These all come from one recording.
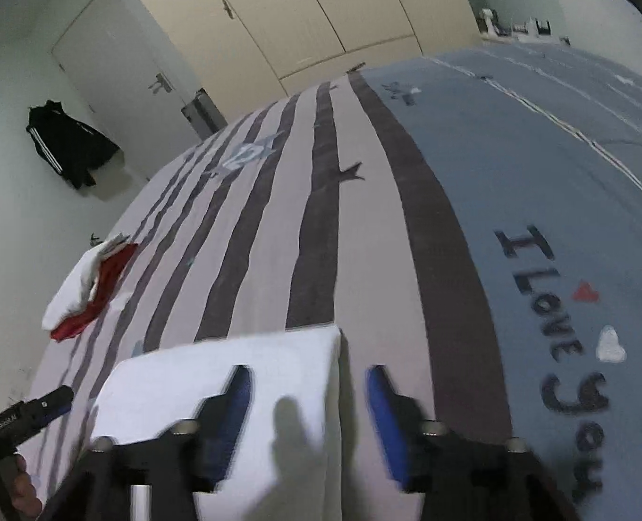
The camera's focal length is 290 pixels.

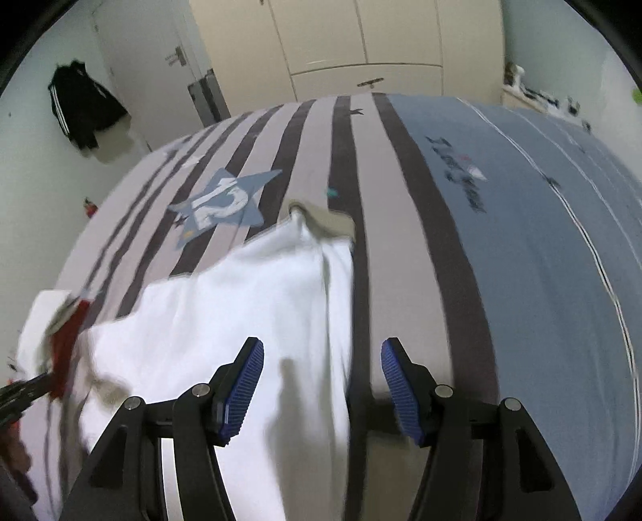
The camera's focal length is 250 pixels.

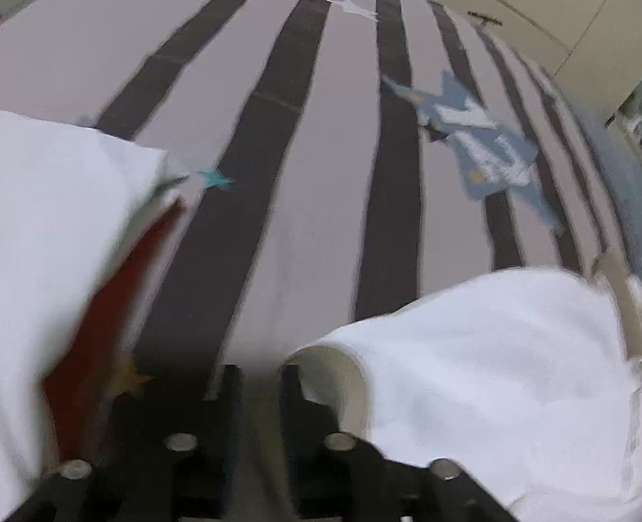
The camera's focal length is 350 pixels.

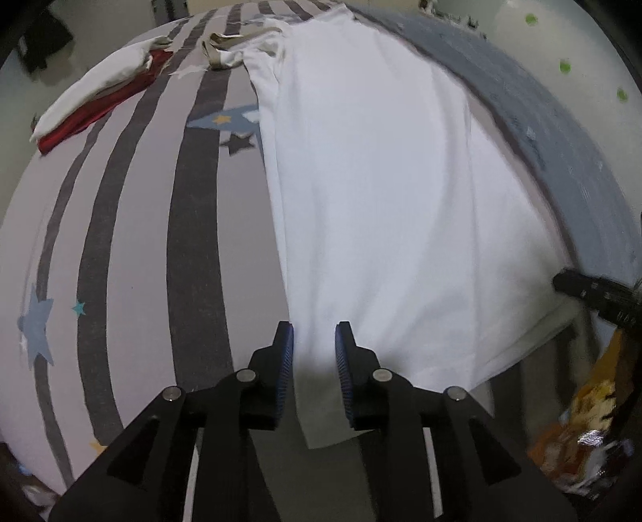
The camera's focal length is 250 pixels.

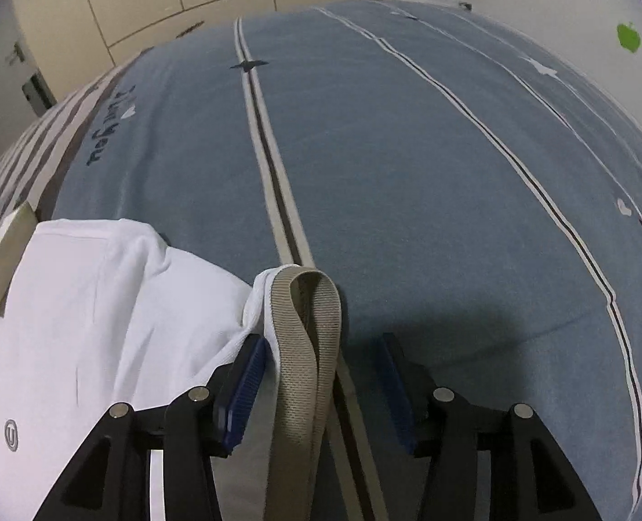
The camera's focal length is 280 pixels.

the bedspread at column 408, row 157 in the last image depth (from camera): 7 in.
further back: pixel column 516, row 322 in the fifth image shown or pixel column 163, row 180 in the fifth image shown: Pixel column 163, row 180 in the fifth image shown.
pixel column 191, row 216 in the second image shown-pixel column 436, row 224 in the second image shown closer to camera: Pixel column 436, row 224 in the second image shown.
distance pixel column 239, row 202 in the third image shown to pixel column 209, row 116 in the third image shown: 3 in.
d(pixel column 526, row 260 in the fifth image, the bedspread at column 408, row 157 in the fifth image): 4 in.
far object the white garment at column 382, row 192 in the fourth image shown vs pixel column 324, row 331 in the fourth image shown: The white garment at column 382, row 192 in the fourth image shown.
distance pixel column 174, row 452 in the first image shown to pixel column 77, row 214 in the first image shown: 96 in.
